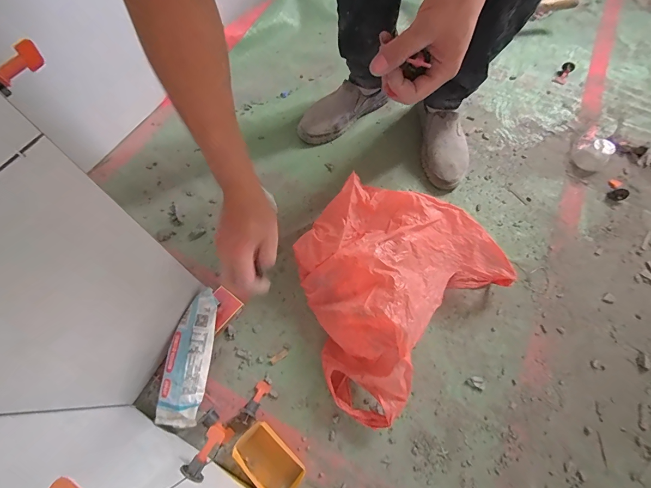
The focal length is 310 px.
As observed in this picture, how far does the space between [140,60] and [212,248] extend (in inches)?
18.35

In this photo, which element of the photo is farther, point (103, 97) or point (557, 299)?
point (103, 97)

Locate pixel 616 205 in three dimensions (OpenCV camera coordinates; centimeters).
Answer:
(64.2, -8.6, 69.3)

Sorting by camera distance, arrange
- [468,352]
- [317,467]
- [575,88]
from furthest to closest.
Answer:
[575,88] → [468,352] → [317,467]

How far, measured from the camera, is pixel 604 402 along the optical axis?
530 mm

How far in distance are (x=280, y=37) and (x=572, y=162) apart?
0.82m

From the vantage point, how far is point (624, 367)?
1.812 ft

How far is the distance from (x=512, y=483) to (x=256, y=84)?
3.179 feet

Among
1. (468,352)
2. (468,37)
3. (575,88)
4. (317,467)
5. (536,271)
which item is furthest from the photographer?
(575,88)

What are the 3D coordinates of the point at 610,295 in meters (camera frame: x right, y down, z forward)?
(0.545, 0.099, 0.601)

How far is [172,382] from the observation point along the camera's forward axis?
0.49m

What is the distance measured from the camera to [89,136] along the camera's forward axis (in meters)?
0.69

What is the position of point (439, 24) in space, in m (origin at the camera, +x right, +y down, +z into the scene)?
(0.121, -0.232, 0.332)

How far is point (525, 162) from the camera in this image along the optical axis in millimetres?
741

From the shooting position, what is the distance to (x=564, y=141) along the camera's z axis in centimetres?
76.7

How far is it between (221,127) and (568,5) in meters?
1.15

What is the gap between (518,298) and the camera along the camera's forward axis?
60.3 centimetres

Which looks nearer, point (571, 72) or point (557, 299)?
point (557, 299)

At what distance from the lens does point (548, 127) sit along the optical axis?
793 millimetres

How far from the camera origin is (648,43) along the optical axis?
0.96 m

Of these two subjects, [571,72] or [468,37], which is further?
[571,72]

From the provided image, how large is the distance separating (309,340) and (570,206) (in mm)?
637

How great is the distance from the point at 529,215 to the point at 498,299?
0.706 ft
